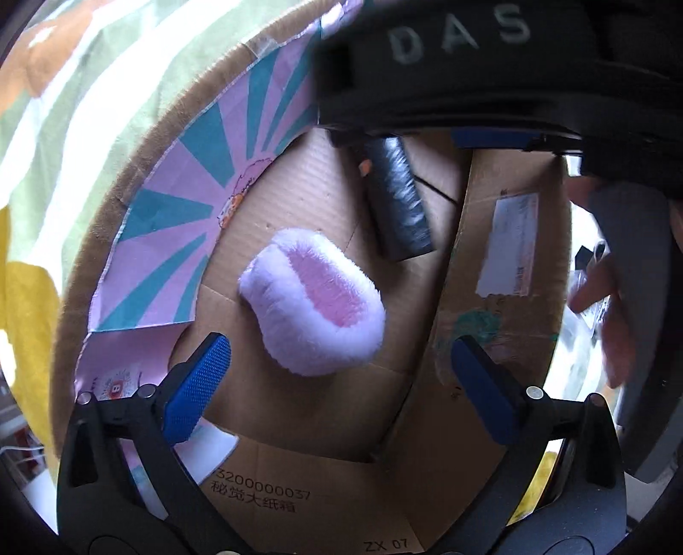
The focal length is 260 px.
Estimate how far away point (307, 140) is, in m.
0.169
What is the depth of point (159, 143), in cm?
5.8
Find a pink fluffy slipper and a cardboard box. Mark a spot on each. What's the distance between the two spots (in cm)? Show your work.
Pink fluffy slipper: at (316, 342), depth ~ 11.8 cm
Cardboard box: at (435, 461), depth ~ 10.5 cm
Offset in the image plane ~ 9.4 cm
Depth offset = 11.8 - 10.5 = 1.3 cm
Distance = sqrt(offset in the image plane**2 + depth offset**2) = sqrt(9.4**2 + 1.3**2) = 9.5 cm
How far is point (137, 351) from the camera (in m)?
0.081
